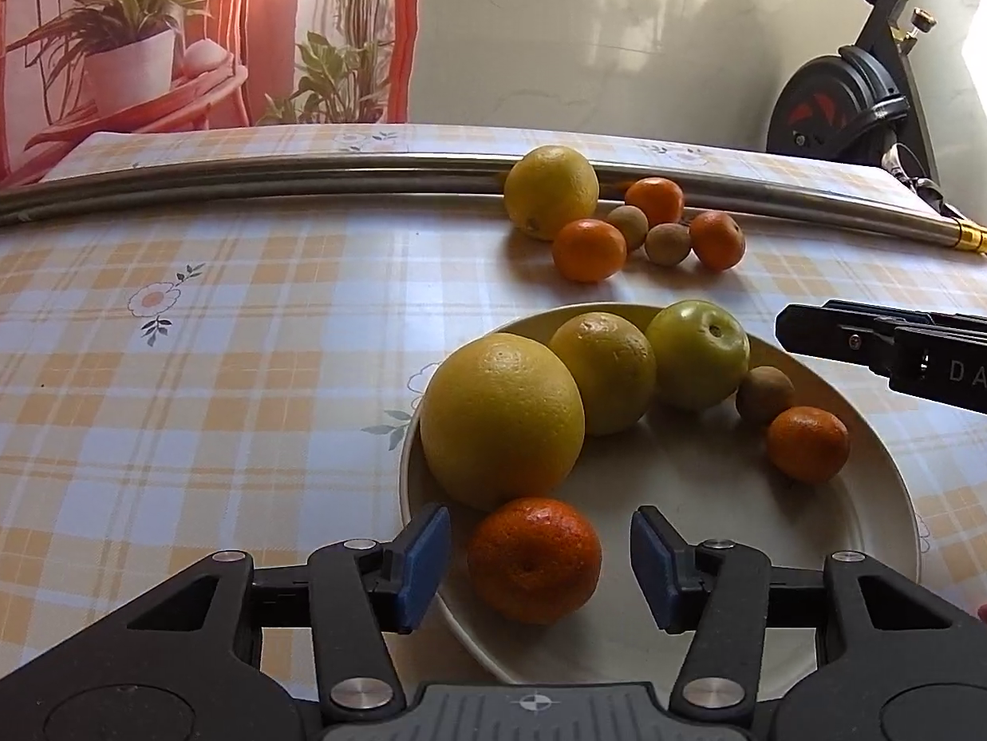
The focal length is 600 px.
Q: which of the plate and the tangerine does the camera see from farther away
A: plate
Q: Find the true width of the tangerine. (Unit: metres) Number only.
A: 0.038
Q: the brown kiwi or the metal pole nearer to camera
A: brown kiwi
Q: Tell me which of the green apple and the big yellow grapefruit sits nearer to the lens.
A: big yellow grapefruit
